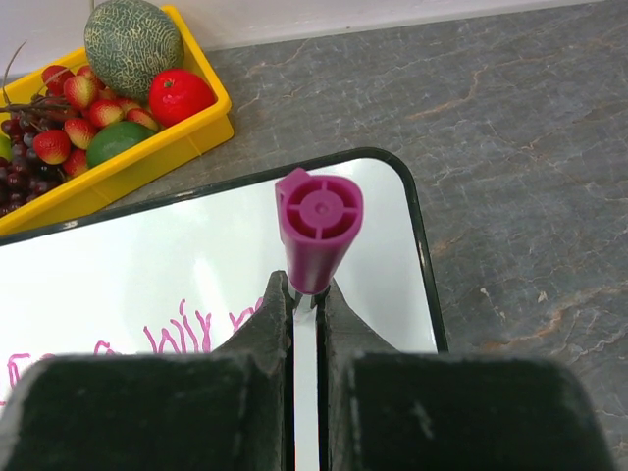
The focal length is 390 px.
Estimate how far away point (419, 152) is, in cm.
42.5
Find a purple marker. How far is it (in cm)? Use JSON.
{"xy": [319, 206], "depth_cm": 6.3}
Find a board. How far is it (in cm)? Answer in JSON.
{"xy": [164, 275], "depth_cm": 21.8}
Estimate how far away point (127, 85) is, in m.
0.48
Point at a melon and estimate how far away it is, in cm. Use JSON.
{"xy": [133, 41], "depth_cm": 44.8}
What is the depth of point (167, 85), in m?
0.45
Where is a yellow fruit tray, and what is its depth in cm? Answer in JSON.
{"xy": [83, 195], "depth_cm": 43.9}
